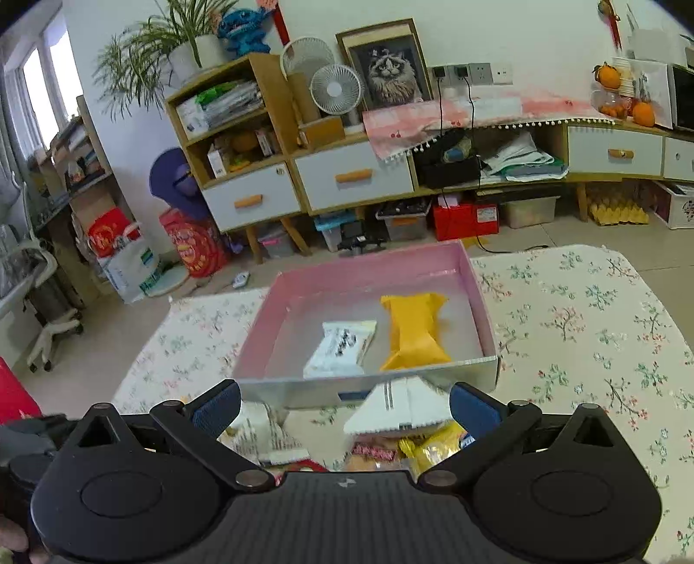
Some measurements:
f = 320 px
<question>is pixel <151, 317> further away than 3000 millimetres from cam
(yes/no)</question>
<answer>no</answer>
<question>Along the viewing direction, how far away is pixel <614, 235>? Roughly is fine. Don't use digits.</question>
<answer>eight hundred thirty-seven millimetres</answer>
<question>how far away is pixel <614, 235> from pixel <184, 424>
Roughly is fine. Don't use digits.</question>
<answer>one thousand two hundred eighty-one millimetres</answer>
